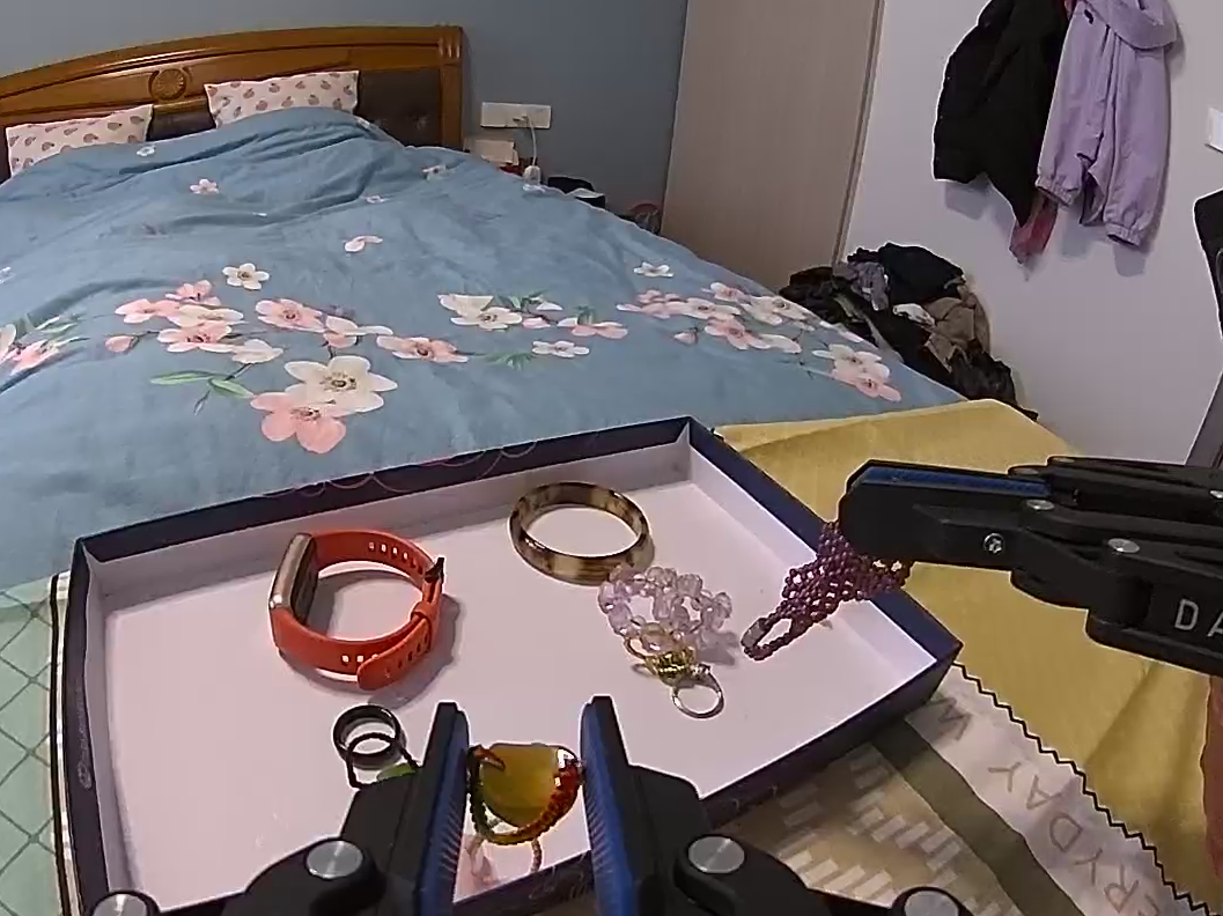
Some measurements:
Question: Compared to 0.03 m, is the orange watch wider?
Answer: Yes

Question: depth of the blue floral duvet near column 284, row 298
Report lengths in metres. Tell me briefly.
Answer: The depth is 0.771 m.

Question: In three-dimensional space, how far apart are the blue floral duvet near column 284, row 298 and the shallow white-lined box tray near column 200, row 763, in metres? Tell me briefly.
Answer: Roughly 0.687 m.

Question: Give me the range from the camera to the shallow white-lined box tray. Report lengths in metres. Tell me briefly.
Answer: About 0.210 m from the camera.

